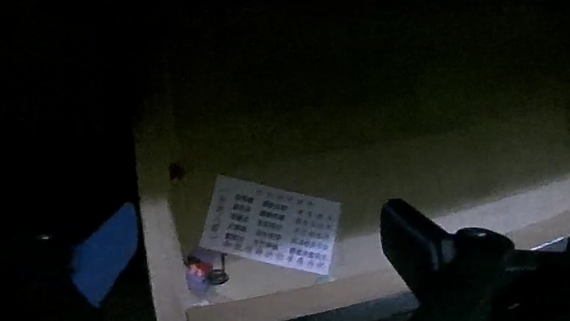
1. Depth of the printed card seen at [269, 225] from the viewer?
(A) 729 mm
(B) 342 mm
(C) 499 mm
B
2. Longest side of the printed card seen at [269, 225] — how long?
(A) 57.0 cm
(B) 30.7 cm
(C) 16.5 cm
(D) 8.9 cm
D
